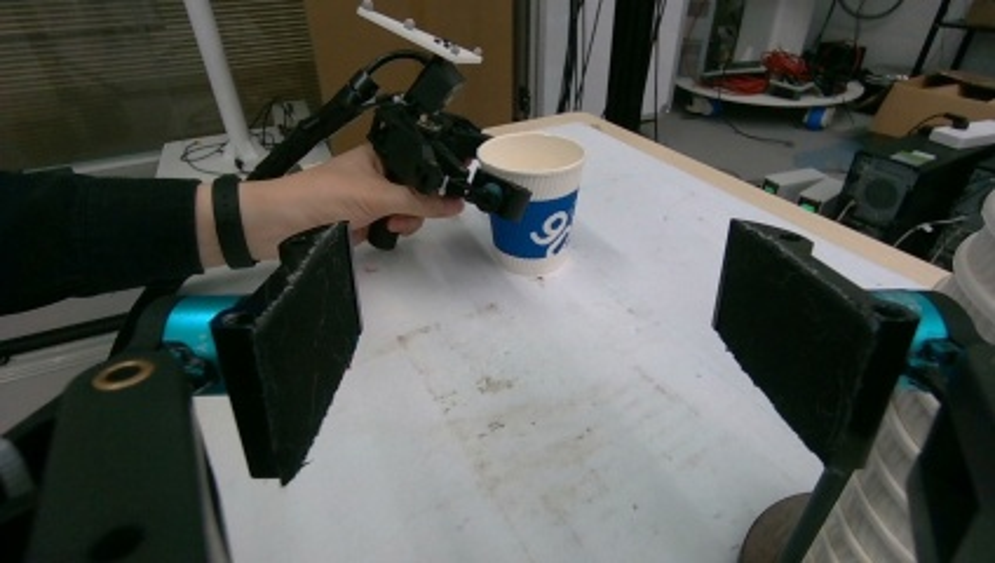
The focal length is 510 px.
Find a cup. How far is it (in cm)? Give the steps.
Location: (536, 158)
Edge pixels: (530, 132), (530, 275)
Apparent size = 275 - 132 = 143 px
Actual size ≈ 11.4 cm
Depth = focal length · actual size / apparent size = 510 · 11.4 / 143 = 40.7 cm
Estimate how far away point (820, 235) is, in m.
0.452
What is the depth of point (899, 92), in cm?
226.0
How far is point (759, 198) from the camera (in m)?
0.515
